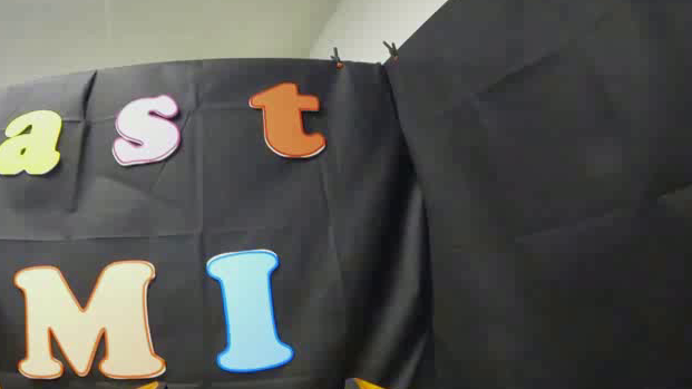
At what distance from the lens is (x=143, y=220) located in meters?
0.765

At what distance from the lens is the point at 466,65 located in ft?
2.596

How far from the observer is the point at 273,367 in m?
0.681

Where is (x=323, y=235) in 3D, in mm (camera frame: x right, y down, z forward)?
(-52, 111, 849)

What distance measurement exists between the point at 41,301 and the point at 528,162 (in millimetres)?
1115

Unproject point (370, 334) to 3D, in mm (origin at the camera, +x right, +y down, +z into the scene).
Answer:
(71, 364, 778)

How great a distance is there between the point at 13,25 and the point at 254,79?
7.364 feet

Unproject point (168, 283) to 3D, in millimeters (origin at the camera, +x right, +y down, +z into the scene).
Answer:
(-394, 226, 710)

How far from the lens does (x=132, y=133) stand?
0.873 metres

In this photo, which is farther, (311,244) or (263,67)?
(263,67)

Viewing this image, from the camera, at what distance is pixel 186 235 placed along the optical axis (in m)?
0.779

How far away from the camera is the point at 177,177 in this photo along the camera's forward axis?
33.37 inches

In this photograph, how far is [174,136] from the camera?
0.900 metres

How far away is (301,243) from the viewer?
83.1 cm

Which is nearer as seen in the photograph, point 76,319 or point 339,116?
point 76,319

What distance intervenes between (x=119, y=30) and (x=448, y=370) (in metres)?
2.848

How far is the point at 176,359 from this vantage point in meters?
0.629

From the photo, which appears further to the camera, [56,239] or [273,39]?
[273,39]

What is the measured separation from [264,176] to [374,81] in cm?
54.1

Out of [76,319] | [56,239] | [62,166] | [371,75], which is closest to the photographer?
[76,319]

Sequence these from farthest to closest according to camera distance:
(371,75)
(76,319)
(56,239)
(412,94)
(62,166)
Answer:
(371,75) → (412,94) → (62,166) → (56,239) → (76,319)

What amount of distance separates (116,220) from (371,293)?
65.8cm

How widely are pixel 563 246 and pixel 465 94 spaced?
44.8 centimetres
